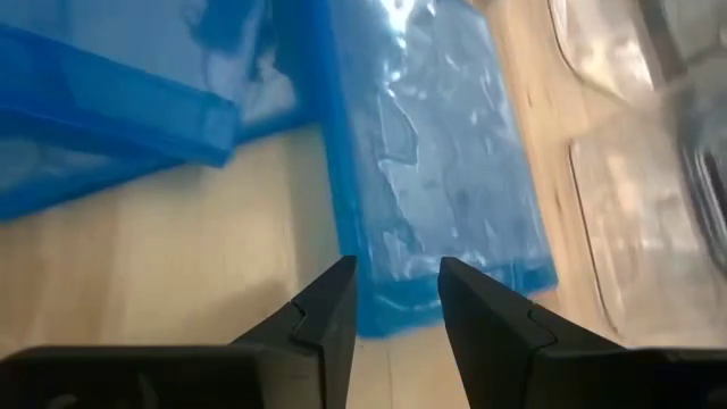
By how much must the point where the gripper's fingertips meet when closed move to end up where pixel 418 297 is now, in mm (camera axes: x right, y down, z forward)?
(8, 12, 18)

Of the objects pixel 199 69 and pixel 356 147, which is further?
pixel 356 147

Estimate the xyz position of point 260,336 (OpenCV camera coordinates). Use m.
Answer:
(-0.017, 0.022, 0.062)

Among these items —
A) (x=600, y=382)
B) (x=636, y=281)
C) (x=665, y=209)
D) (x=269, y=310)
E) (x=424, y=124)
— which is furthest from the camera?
(x=665, y=209)

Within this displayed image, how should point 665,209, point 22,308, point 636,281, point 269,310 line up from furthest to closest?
point 665,209, point 636,281, point 269,310, point 22,308

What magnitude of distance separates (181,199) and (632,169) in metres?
0.36

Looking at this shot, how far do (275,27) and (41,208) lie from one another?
93 mm

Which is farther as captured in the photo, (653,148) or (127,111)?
(653,148)

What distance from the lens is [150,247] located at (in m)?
0.11

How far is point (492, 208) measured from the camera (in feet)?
0.56

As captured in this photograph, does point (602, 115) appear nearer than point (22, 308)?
No

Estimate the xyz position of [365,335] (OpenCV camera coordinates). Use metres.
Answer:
(0.000, 0.042, 0.120)

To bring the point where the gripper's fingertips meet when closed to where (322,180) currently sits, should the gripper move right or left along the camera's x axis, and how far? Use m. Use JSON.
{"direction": "left", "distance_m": 0.028}

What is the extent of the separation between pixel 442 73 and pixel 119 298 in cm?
15.5

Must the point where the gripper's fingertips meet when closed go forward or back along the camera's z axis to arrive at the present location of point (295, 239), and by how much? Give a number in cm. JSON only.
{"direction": "forward", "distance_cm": 2.8}

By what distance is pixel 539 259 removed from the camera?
18.1 cm

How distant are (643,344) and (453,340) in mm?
241

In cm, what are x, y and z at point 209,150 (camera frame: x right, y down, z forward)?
(-4.3, -1.6, 10.2)

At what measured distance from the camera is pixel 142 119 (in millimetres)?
94

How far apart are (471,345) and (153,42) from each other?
0.11 m

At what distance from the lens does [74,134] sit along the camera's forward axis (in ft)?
0.31

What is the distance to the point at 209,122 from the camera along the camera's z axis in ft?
0.34

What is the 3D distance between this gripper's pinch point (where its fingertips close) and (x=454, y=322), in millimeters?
23

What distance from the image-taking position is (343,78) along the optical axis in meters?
0.14

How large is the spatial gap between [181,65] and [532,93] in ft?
0.79

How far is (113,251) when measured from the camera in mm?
105

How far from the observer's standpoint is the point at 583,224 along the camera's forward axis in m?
0.26
